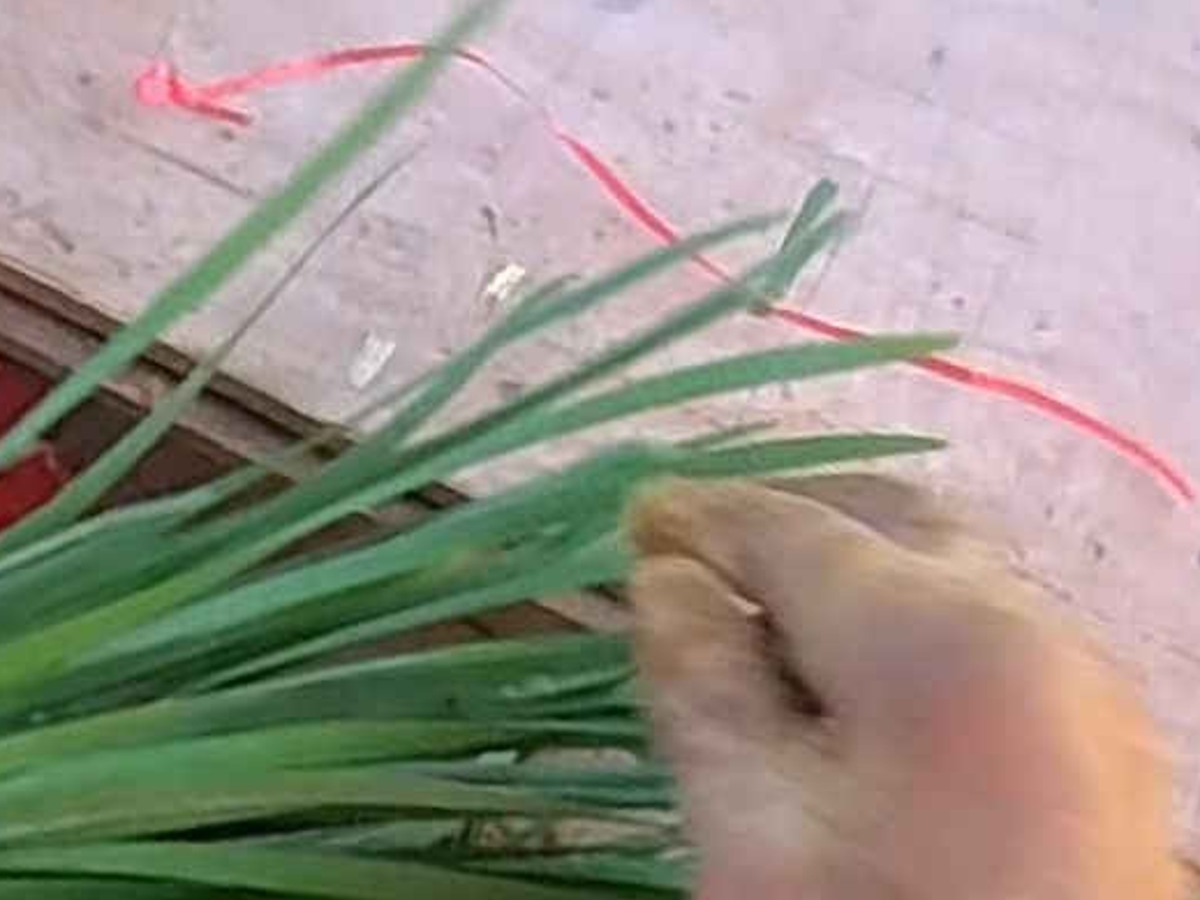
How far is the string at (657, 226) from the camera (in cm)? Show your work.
Edges: (131, 79), (1197, 492)
True span ≈ 33.3 cm
Apparent span = √((1197 - 131)² + (492 - 79)²) = 1143 px
Focal length ≈ 1720 px
Distance = focal length × true span / apparent span = 1720 × 33.3 / 1143 = 50.1 cm
